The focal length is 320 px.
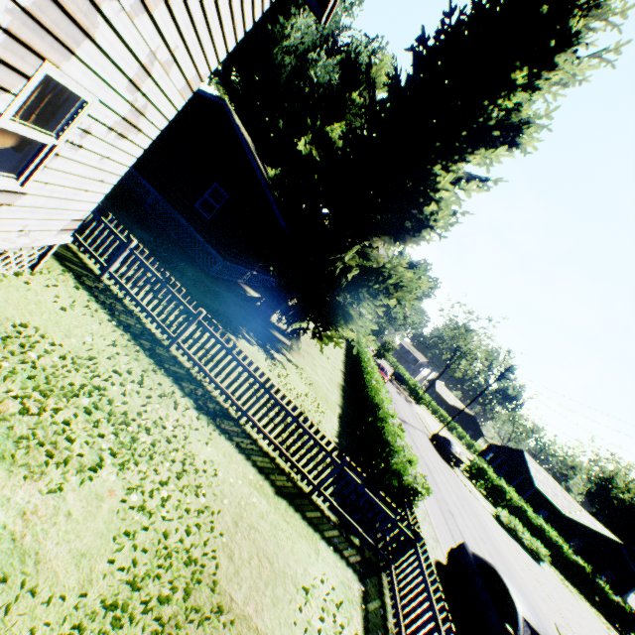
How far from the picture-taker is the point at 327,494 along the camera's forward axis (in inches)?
304

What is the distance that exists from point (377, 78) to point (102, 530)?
33102 mm

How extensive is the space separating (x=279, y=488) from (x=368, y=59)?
34.2 m

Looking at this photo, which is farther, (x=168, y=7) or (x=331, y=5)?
(x=331, y=5)

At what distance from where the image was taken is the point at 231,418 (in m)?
7.67

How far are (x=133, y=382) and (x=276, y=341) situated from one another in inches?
409

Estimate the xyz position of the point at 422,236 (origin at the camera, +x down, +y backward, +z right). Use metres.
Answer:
(-3.94, -15.48, 5.10)

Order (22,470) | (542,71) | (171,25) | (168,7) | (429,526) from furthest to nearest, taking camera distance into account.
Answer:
(542,71) → (429,526) → (171,25) → (168,7) → (22,470)

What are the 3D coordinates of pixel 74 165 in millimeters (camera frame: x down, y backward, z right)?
(-2264, -4719, -3605)

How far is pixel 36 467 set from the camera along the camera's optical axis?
11.9 ft

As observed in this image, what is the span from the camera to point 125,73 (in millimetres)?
4129

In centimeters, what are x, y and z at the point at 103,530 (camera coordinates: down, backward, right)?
(251, -374, -252)

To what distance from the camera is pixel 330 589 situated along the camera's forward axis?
229 inches

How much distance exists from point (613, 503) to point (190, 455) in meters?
85.6

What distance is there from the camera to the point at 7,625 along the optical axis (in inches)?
104

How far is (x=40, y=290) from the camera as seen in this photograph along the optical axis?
6004 mm

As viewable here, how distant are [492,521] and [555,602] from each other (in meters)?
5.24

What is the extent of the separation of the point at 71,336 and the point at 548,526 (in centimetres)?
4476

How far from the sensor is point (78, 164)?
4773 millimetres

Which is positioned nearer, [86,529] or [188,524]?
[86,529]

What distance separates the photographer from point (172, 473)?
16.7 feet

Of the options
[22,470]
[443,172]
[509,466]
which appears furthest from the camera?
[509,466]
